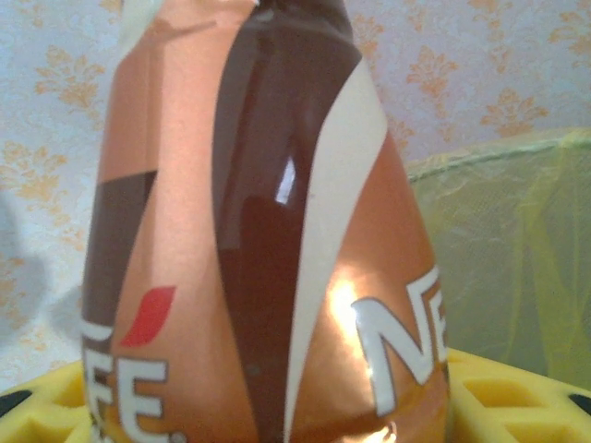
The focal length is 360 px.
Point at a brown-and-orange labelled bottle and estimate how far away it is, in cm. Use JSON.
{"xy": [263, 308], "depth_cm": 5.2}
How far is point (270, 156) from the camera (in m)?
0.055
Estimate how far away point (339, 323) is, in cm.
5.3
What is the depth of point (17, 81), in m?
0.300
